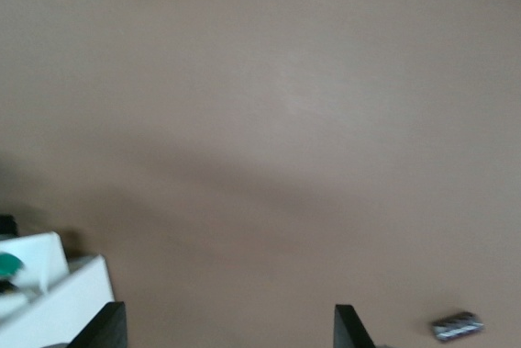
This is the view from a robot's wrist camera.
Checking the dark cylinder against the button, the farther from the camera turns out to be the dark cylinder.
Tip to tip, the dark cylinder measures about 7 cm.
